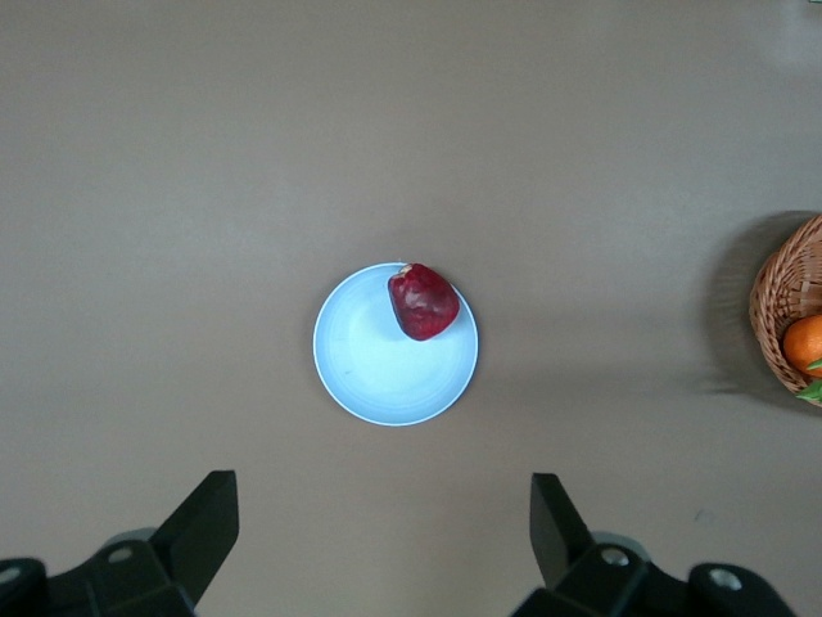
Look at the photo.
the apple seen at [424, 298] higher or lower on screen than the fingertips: higher
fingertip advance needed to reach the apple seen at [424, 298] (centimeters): 37.5
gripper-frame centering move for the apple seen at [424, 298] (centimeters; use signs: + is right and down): (2.0, -4.6)
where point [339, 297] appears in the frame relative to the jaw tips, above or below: above
